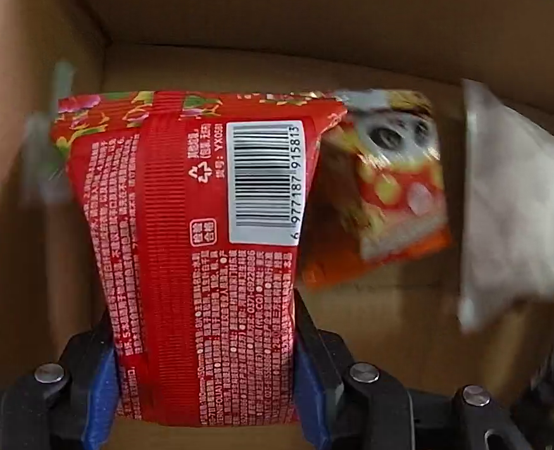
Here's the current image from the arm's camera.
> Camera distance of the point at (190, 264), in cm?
Around 8.3 cm.
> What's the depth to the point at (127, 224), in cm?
About 8.0 cm.
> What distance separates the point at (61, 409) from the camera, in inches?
2.4 in, roughly.
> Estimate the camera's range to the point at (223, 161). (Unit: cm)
Close to 8.2 cm.
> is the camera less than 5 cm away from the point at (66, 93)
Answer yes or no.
no
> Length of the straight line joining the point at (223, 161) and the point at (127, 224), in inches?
Approximately 1.0 in.
